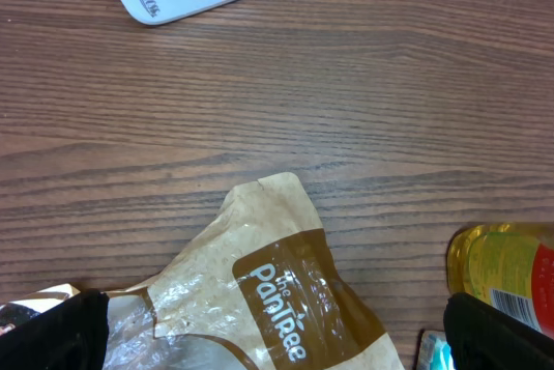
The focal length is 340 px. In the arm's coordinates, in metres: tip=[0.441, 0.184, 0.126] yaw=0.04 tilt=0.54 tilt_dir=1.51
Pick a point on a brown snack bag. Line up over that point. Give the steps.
Brown snack bag: at (250, 304)
Spot straight below the gripper: (275, 267)
Error right in the picture ≈ -0.013 m
Error up in the picture ≈ -0.020 m
Picture right, in the arm's axes = (cos(yaw), sin(yaw)) = (cos(0.04), sin(0.04)) = (0.999, 0.040)
Picture up, in the arm's axes = (-sin(yaw), cos(yaw)) = (-0.040, 0.999)
Move = error right · picture right + error up · picture up = -0.013 · (0.999, 0.040) + (-0.020) · (-0.040, 0.999) = (-0.012, -0.021) m
New position = tip + move = (0.441, 0.184) + (-0.012, -0.021) = (0.429, 0.163) m
Distance to move = √((-0.012)² + (-0.021)²) = 0.024 m
Lined up before moving (within 0.02 m)? 0.024 ≥ 0.02, so no
